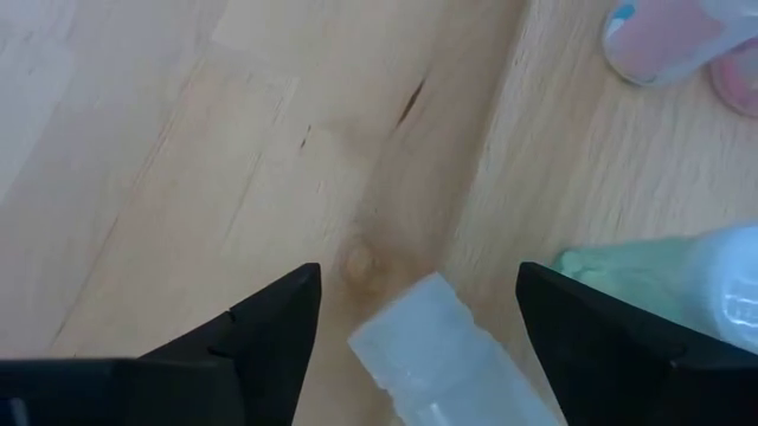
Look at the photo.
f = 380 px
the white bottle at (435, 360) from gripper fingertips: 1.2 inches
